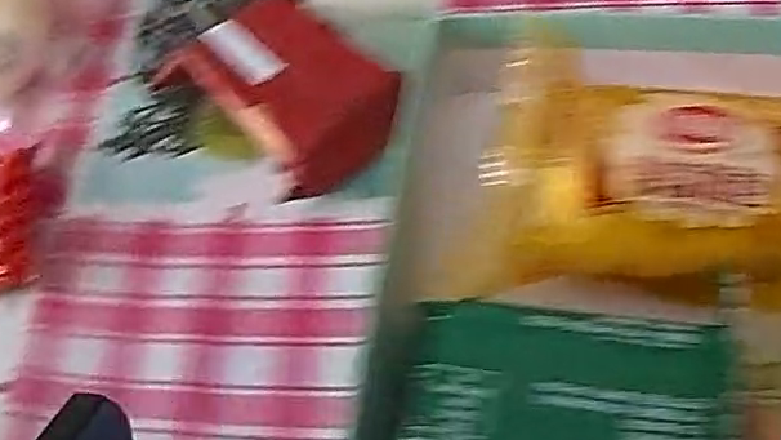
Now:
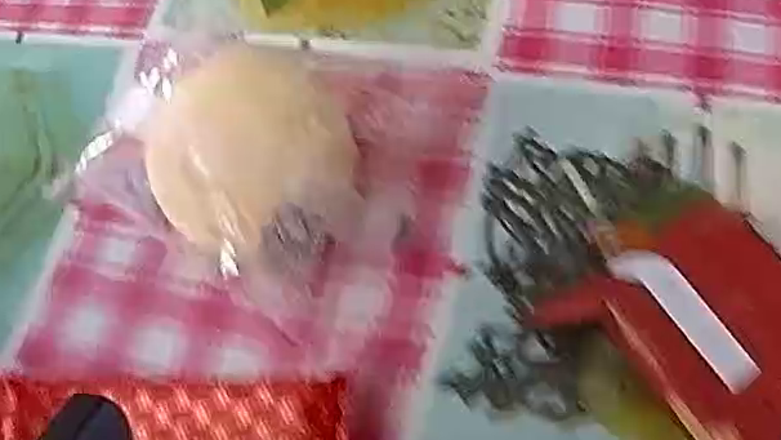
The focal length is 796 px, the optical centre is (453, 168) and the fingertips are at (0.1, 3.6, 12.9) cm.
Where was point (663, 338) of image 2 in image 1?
[219, 64]
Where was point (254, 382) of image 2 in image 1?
out of view
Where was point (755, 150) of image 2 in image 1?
out of view
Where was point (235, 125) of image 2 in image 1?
out of view
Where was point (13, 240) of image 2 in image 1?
out of view
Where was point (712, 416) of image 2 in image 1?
[252, 103]
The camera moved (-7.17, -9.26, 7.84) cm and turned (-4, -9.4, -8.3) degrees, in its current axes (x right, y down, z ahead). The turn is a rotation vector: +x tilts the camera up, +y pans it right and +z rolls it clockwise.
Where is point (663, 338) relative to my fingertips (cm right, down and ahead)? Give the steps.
Match in image 1: (219, 64)
Lens distortion: small
Corrected for the turn = (219, 64) rotated by (4, 9.4, 8.3) degrees = (374, -12)
Shift in y = -12 - 338 = -350 px
Pixels from centre = -12 - 168 = -180 px
Depth = (focal length * move down - pixels from centre * move ahead) / shift = (796 * (-9.26) - (-180) * 7.84) / (-350) = (-7370.96 - (-1411.2)) / (-350) = -5959.76 / (-350) = 17.0 cm
Right of the camera ~ 4.7 cm
Down from the camera ~ 3.8 cm
Offset = (right, down, depth) - fingertips = (4.7, 3.8, 17.0) - (0.1, 3.6, 12.9) = (4.6, 0.2, 4.1) cm
Is that point where the fingertips would close? no
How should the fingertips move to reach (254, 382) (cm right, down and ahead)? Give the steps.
Match in image 1: out of view, so can't triangulate
Estimated depth ~ 18.5 cm
Right of the camera ~ -4.8 cm
Down from the camera ~ 5.2 cm
Offset = (right, down, depth) - fingertips = (-4.8, 5.2, 18.5) - (0.1, 3.6, 12.9) = (-4.9, 1.6, 5.6) cm
Is that point where the fingertips would close? no
